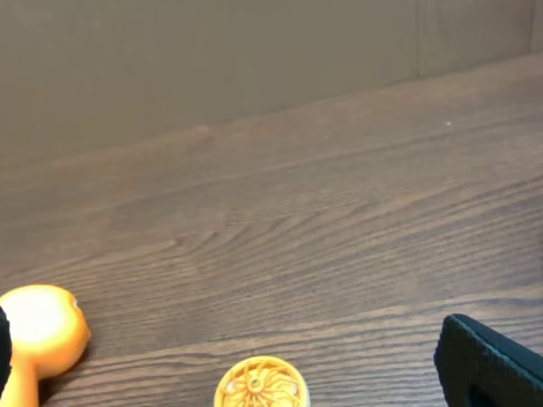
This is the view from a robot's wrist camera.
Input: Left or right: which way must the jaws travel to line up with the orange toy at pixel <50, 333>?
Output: My answer: left.
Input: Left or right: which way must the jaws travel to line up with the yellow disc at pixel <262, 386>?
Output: My answer: right.
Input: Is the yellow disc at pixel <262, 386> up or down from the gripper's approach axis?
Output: It's down in the gripper's frame.
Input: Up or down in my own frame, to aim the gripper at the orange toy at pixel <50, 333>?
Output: It's down.
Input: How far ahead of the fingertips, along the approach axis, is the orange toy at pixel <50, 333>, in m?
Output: I'd say 0.135 m.
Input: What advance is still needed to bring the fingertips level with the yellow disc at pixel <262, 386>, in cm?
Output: Estimated 9.1 cm.
